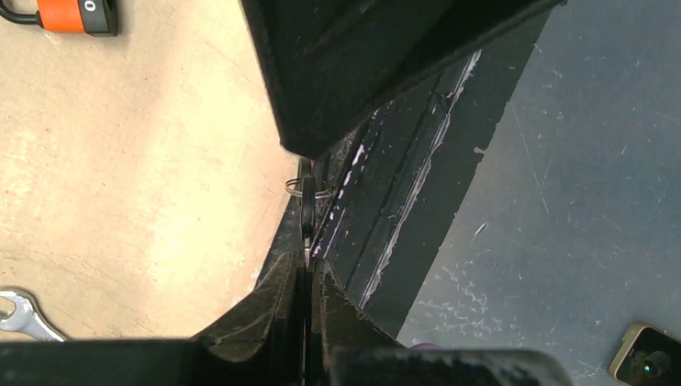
The additional distance from the camera to the surface at (564, 258), beyond the surface at (255, 199), is 3.5 inches.
The additional distance from the camera to the surface at (491, 334), beyond the surface at (463, 75), is 2.6 inches.
The additional distance from the camera to the surface at (96, 329), beyond the surface at (102, 15), is 2.4 inches.
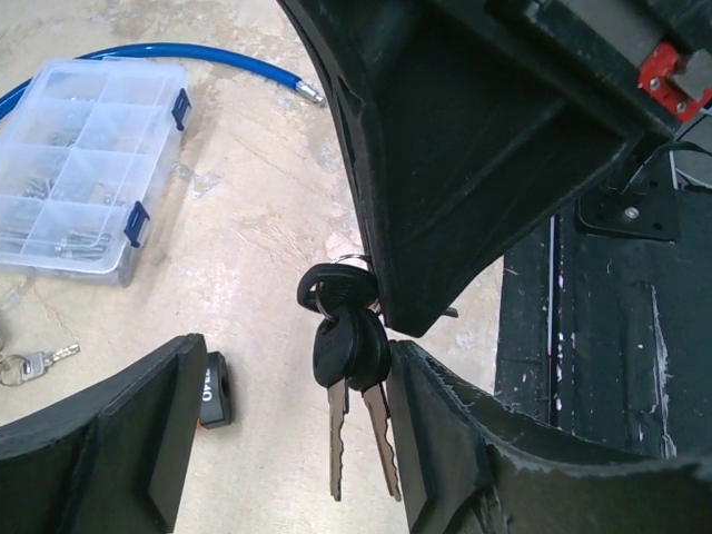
The additional distance from the camera to the surface at (20, 406), beyond the surface at (511, 131), is 7.6 inches.
The additional distance from the camera to the surface at (38, 298), beyond the surface at (515, 142), is 9.1 inches.
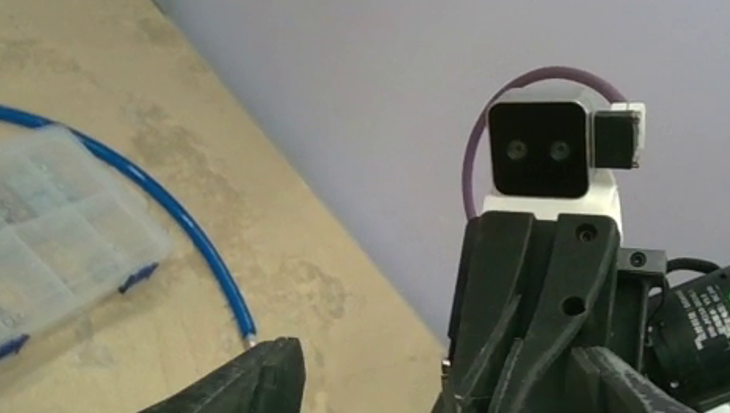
The additional distance from the camera to the surface at (446, 35), beyond the surface at (633, 269), is 20.1 inches.
